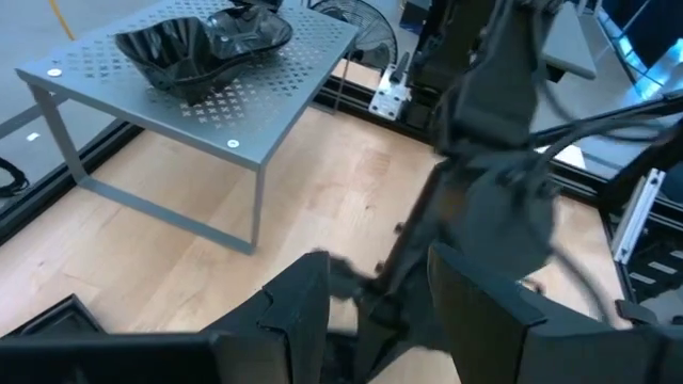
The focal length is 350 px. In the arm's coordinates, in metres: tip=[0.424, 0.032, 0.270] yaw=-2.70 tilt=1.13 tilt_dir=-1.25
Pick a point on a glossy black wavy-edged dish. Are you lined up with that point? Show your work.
Glossy black wavy-edged dish: pixel (190, 54)
Going straight down, the gripper lands: below the image
Error right in the image ~ -0.145 m
Error up in the image ~ 0.276 m
Image right, in the arm's axes = (cos(yaw), sin(yaw)) = (cos(-2.70), sin(-2.70)) = (-0.904, -0.427)
Image up, in the arm's axes = (-sin(yaw), cos(yaw)) = (0.427, -0.904)
Move = error right * image right + error up * image up = -0.145 * (-0.904, -0.427) + 0.276 * (0.427, -0.904) = (0.249, -0.188) m
Goal = tip + move = (0.424, 0.032) + (0.249, -0.188) = (0.673, -0.156) m
Length of the move = sqrt(0.249**2 + (-0.188)**2) = 0.312 m
Lined up (within 0.02 m)? 0.312 >= 0.02, so no
